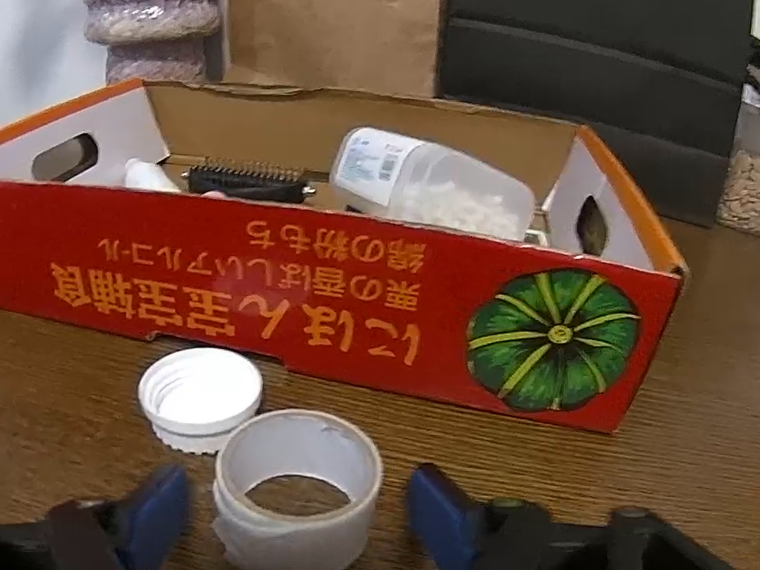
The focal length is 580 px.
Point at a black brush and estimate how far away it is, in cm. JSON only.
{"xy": [248, 182], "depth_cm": 35.1}
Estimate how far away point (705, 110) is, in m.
0.351
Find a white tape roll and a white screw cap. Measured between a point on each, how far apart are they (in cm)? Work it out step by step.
White tape roll: at (299, 543), depth ≈ 12.6 cm
White screw cap: at (199, 395), depth ≈ 18.8 cm
Offset in the image plane ≈ 4.3 cm
Depth offset = 18.8 − 12.6 = 6.2 cm
Straight-line distance = √(offset in the image plane² + depth offset²) = √(4.3² + 6.2²) = 7.5 cm
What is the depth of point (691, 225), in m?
0.396
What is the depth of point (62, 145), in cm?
32.5
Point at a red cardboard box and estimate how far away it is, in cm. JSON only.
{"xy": [299, 290], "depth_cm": 19.9}
